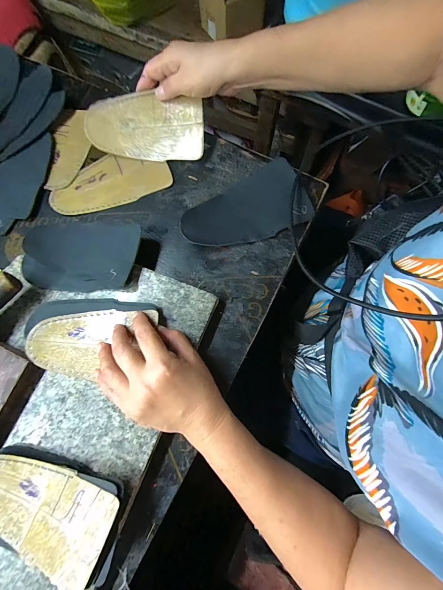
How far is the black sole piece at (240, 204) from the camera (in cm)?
35.4
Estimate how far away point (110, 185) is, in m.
0.377
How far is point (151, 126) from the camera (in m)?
0.360
